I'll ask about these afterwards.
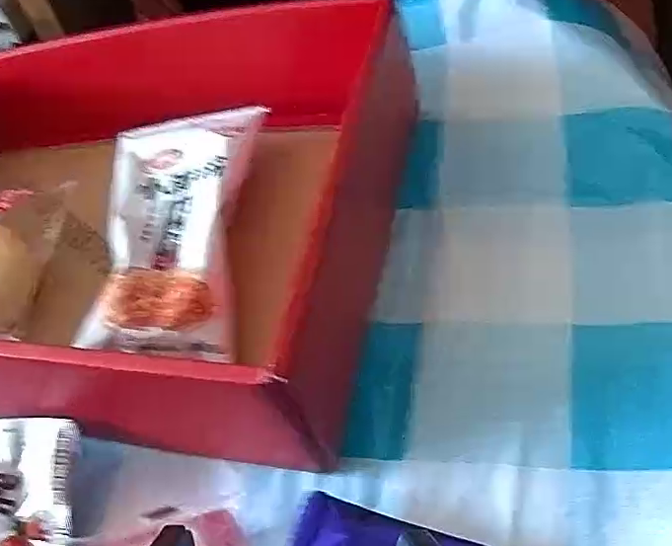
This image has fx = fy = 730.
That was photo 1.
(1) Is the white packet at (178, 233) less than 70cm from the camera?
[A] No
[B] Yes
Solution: B
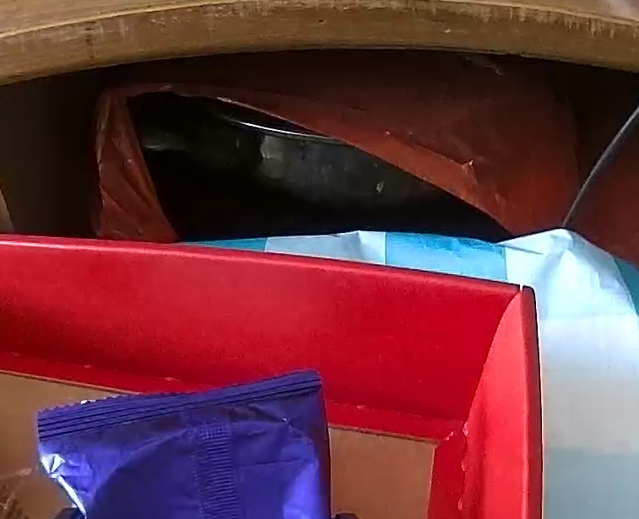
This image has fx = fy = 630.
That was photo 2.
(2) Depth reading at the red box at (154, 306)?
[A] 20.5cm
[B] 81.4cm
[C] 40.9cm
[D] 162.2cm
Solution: A
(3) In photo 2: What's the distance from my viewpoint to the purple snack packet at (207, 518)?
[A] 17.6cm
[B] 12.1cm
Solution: B
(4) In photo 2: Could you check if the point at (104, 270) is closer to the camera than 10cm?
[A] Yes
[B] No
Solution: B
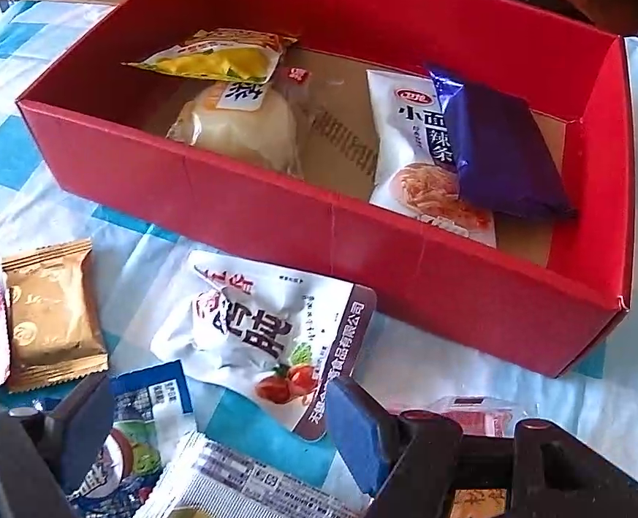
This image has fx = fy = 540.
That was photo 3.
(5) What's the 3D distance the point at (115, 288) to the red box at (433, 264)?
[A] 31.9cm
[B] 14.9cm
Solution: B
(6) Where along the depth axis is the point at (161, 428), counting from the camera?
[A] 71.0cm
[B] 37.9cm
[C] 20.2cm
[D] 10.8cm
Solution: C
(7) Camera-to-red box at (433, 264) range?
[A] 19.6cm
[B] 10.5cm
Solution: A
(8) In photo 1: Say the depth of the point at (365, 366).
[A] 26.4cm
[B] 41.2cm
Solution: A
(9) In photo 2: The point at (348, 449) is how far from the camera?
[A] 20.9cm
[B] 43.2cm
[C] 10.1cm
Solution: A
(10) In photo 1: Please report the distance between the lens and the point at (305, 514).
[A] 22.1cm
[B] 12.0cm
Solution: A
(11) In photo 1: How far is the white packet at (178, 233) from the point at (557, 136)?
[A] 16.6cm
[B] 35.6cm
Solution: A
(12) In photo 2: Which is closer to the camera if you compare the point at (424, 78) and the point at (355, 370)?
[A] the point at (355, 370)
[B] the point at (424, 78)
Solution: A
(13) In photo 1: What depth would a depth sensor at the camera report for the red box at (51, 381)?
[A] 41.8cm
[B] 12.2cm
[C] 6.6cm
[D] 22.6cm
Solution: D
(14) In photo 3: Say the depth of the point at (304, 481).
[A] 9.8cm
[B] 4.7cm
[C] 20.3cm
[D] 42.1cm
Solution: C
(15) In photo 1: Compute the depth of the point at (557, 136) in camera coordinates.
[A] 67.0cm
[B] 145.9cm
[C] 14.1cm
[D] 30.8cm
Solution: D
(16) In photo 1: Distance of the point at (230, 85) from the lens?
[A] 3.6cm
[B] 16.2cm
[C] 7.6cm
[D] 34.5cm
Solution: D
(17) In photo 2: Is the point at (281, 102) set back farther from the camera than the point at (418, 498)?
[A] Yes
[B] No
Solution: A
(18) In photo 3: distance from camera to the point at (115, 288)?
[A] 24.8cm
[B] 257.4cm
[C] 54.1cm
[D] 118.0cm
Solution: A
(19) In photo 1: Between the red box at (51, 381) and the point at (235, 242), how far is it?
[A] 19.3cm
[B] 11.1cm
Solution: B
